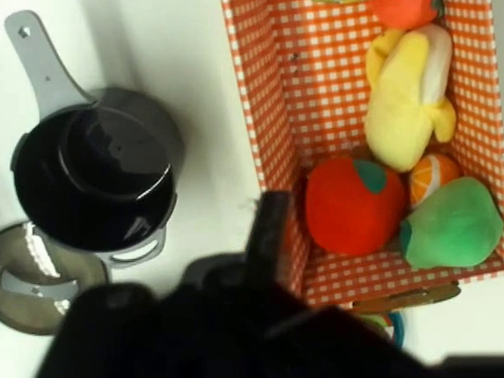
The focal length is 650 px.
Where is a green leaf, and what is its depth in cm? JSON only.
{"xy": [372, 176], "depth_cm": 49.3}
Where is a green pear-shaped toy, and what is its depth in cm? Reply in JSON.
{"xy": [452, 225], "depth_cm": 46.1}
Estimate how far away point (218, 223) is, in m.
0.568
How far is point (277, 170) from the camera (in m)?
0.485
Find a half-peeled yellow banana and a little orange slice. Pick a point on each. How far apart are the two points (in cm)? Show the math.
Half-peeled yellow banana: pixel (402, 106), depth ≈ 48.6 cm
Little orange slice: pixel (432, 175), depth ≈ 51.8 cm
Offset in the image plane ≈ 6.0 cm
Depth offset = 51.8 - 48.6 = 3.2 cm
Distance = √(offset in the image plane² + depth offset²) = √(6.0² + 3.2²) = 6.8 cm
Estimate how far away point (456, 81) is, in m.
0.505
